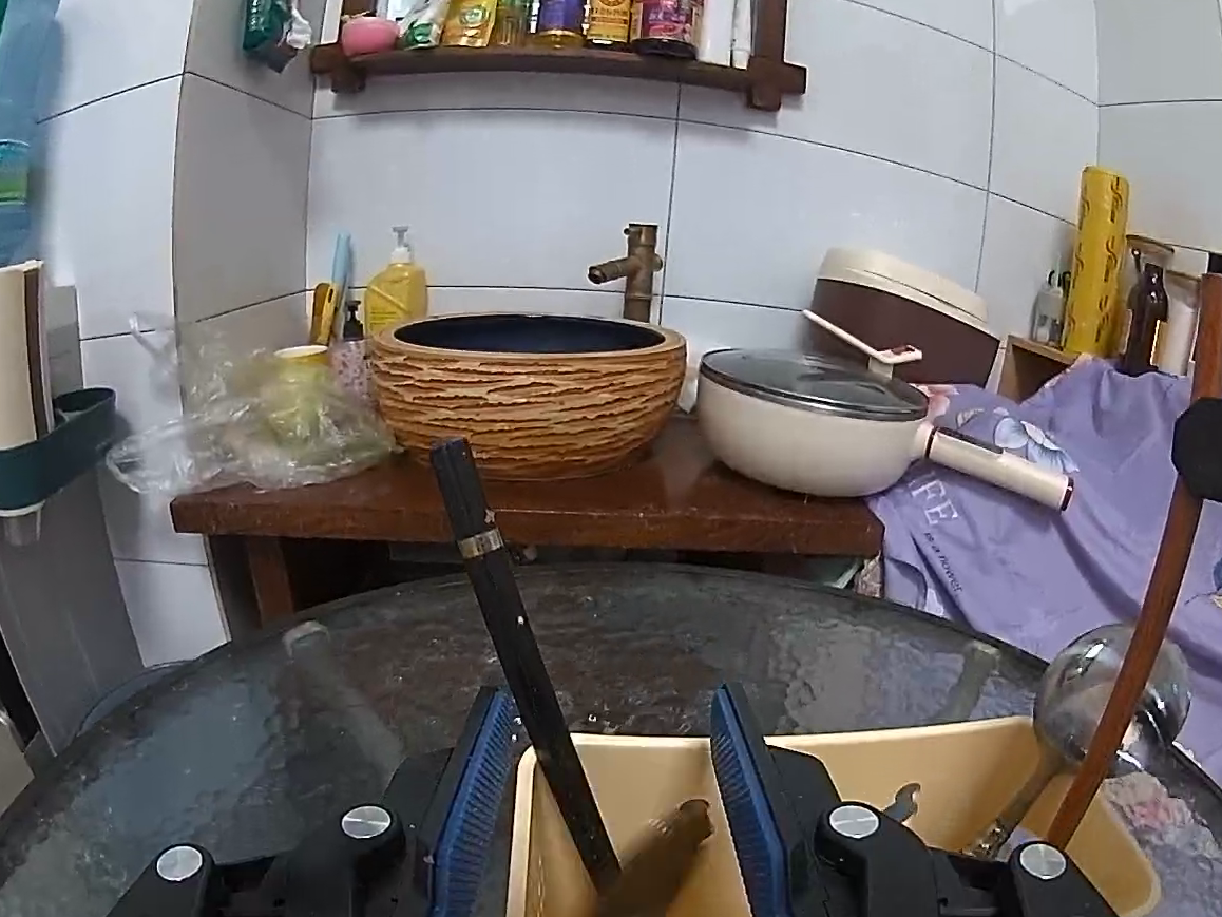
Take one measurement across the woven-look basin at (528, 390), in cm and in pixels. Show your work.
Actual size: about 34.5 cm
Edge pixels: (371, 399), (676, 399)
Size in pixels = 676 - 371 = 305 px
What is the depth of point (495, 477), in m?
0.68
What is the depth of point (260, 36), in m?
0.52
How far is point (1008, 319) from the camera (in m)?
1.04
